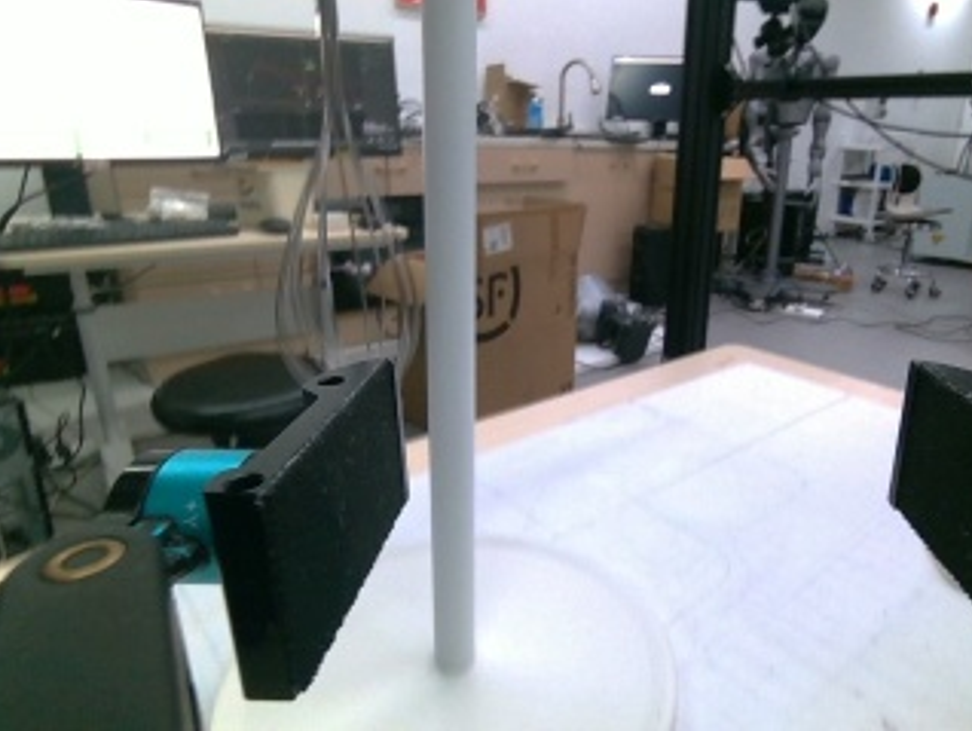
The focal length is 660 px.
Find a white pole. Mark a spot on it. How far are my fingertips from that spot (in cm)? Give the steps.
Where the fingertips would meet: at (645, 400), depth ≈ 11.2 cm
White pole: at (456, 341), depth ≈ 25.4 cm
Forward = object depth − fingertip depth = 25.4 − 11.2 = 14.2 cm
Right of the fingertips ≈ -5.9 cm
Down from the fingertips ≈ -1.4 cm
Total distance = √(forward² + right² + down²) = √(14.2² + (-5.9)² + (-1.4)²) = 15.4 cm
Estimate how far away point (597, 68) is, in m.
3.61
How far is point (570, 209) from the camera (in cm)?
201.4
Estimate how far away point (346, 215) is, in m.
1.73
